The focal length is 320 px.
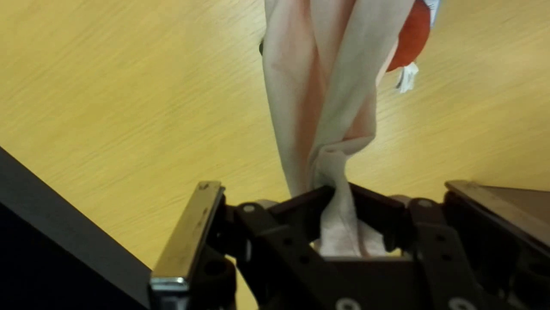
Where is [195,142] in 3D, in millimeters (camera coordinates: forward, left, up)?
(388, 100, 17)

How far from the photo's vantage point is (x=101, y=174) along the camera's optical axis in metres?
0.431

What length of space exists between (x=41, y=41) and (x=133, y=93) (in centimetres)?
10.1

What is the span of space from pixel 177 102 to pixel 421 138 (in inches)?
11.10

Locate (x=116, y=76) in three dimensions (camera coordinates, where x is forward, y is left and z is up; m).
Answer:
(0.348, 0.176, 0.088)

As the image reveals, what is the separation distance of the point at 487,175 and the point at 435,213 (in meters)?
0.334

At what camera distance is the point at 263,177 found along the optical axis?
41.2cm

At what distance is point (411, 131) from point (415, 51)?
125 mm

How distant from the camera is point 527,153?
1.177 feet

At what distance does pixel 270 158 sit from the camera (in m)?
0.394

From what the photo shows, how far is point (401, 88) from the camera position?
0.327 m

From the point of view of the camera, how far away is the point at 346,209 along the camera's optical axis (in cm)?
13.9

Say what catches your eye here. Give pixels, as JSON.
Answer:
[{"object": "cloth", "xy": [317, 86]}]

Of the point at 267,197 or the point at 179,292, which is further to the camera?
the point at 267,197

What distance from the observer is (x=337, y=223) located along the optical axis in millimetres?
139

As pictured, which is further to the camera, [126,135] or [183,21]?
[126,135]

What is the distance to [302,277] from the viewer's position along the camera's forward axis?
0.077m

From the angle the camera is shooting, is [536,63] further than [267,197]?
No
